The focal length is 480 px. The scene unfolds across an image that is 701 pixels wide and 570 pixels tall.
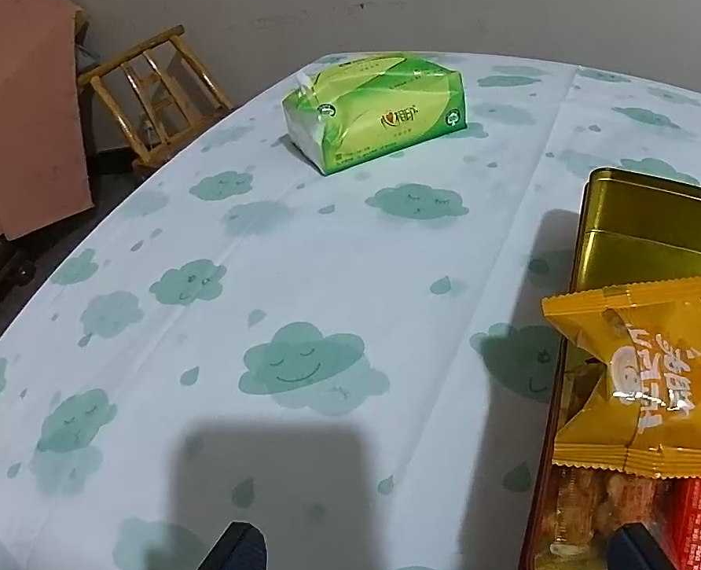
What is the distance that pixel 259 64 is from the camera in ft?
4.94

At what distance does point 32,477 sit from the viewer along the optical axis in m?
0.24

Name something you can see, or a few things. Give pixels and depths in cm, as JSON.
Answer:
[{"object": "tabletop", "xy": [282, 256], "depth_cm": 32.1}]

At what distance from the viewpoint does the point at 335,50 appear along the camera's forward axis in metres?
1.36

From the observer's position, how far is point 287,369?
0.25m

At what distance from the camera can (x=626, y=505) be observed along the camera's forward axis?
0.12 meters

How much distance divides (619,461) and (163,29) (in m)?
1.97

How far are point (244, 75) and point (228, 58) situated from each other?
0.09 metres

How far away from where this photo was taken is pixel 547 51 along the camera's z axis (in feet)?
3.52

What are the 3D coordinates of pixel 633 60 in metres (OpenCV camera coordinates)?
(0.644, -0.602, 0.962)

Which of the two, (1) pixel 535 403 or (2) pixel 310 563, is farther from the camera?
(1) pixel 535 403

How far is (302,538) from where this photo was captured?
0.589ft

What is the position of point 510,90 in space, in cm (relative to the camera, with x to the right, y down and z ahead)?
(15.9, -21.8, 47.6)

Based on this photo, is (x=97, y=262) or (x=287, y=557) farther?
(x=97, y=262)

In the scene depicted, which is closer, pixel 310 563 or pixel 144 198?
pixel 310 563

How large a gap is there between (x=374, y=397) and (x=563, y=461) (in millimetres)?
106

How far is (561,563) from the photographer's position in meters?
0.12

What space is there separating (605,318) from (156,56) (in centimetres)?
182.6
